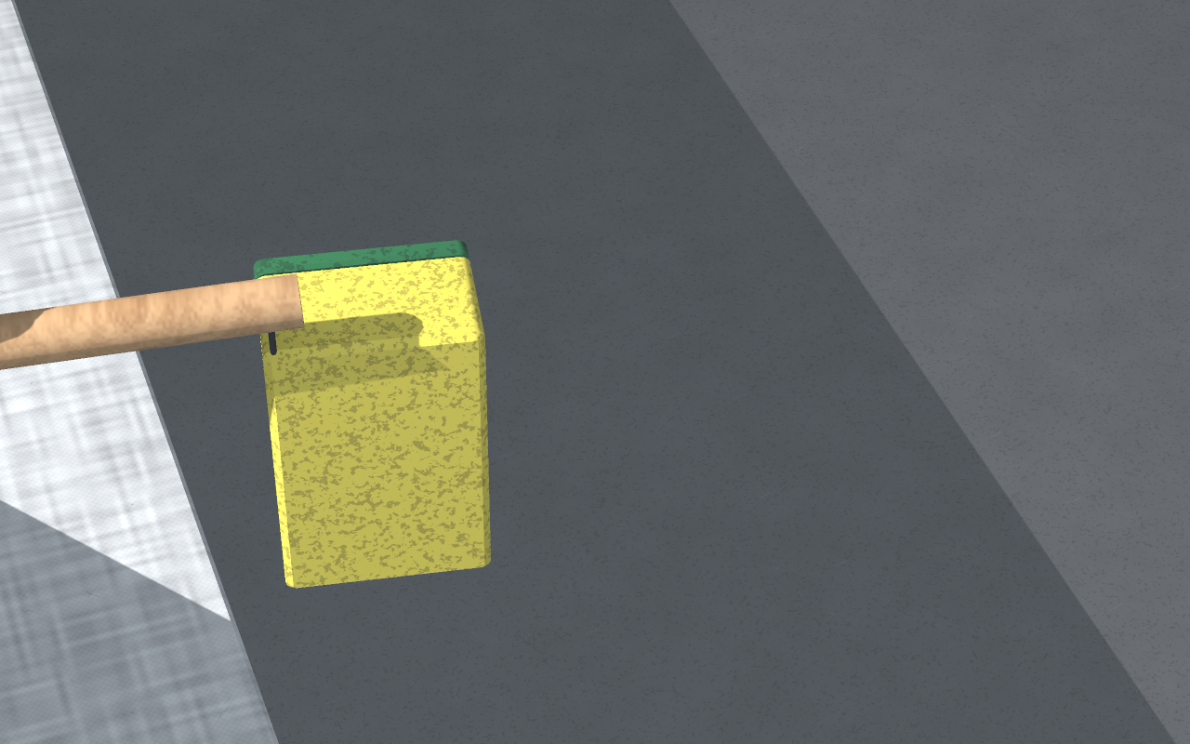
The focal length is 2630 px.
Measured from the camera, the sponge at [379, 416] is 0.68m away.
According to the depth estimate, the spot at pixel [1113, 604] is 2.11m from the camera.
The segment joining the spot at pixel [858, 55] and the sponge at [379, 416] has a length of 2.05m.
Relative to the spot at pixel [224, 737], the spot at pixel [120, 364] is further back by 0.16m.
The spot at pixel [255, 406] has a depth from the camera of 2.29m.
